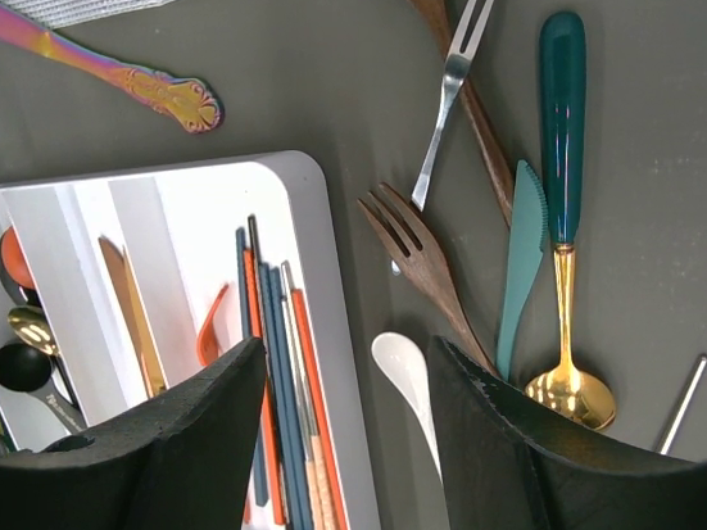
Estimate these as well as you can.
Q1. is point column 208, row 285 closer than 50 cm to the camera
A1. Yes

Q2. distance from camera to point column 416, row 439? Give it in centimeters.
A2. Maybe 27.1 cm.

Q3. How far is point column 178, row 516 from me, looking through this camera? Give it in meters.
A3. 0.075 m, roughly.

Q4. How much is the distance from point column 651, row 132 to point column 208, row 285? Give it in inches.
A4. About 8.9 in, straight-line.

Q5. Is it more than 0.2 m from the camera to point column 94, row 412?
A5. Yes

